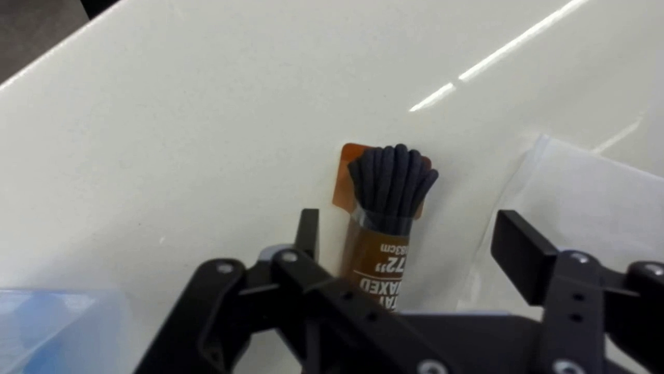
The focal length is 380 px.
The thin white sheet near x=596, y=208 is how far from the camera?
The camera is 8.2 inches from the thin white sheet near x=596, y=208.
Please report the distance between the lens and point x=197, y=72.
About 7.4 inches from the camera.
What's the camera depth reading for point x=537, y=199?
8.1 inches from the camera.
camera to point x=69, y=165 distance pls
It's about 7.5 inches away.
